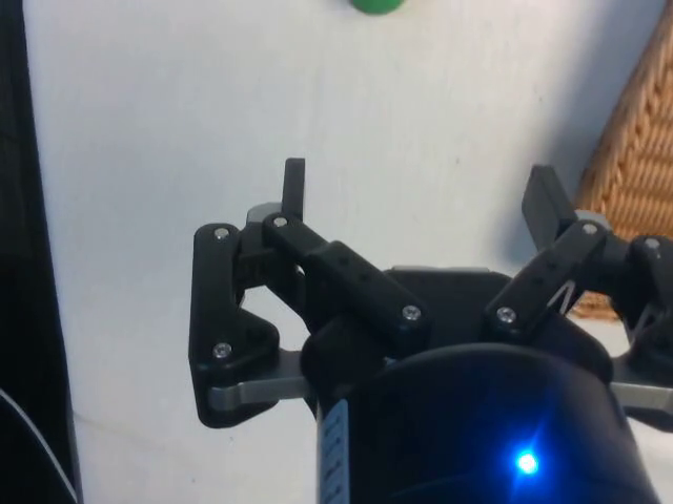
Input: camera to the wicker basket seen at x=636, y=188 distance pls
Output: Approx. 47.0 cm.
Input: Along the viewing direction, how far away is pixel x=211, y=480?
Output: Approx. 70.5 cm.
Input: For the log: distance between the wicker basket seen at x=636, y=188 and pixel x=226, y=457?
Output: Approx. 47.4 cm.
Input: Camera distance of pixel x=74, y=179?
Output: Approx. 47.6 cm.
